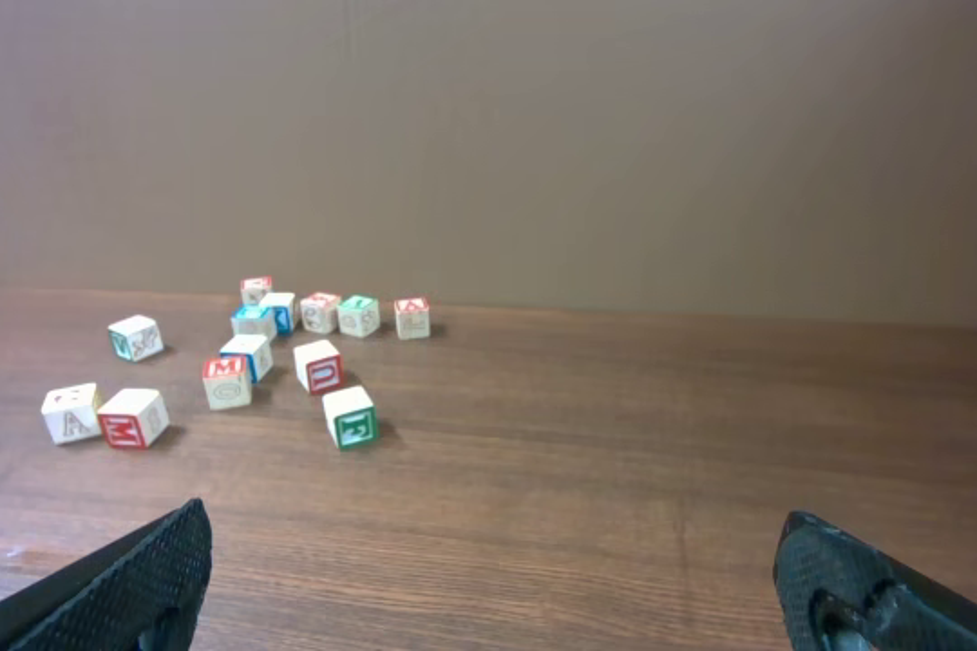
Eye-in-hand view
Quick check: does the cat cube at (x=134, y=416) need to move right to match the stationary gripper's horizontal position?
yes
Is the soccer-ball cube at (x=223, y=371) at a distance of more than 100 cm from the gripper's fingertips, in a straight line?
no
Suppose the gripper extends 11 cm forward. Do the fingertips end up beyond the point level with the cat cube at (x=134, y=416)?
no
